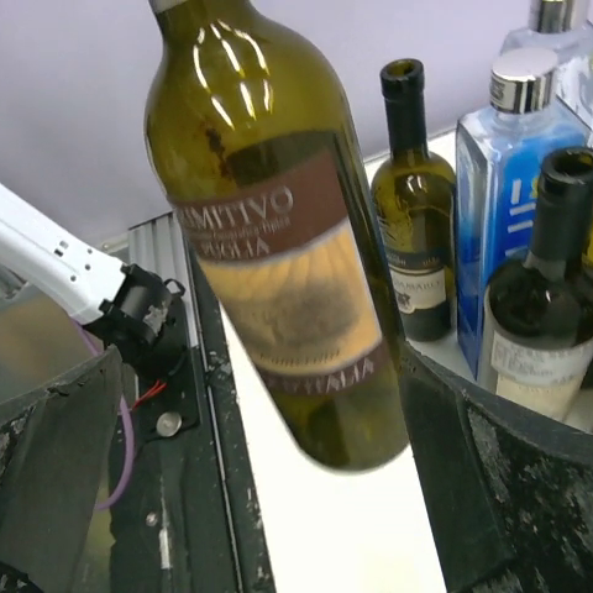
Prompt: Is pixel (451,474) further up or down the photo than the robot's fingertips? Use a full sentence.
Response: In the photo, pixel (451,474) appears further down.

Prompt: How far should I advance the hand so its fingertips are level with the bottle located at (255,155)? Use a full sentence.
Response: Depth-wise, along the approach, the bottle located at (255,155) lies in front of the fingers by 2.0 in.

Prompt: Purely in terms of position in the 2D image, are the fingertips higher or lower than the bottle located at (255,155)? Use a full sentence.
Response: In the 2D image, the fingertips appear lower than the bottle located at (255,155).

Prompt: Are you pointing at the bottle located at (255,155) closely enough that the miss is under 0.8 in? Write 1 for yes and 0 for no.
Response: 0

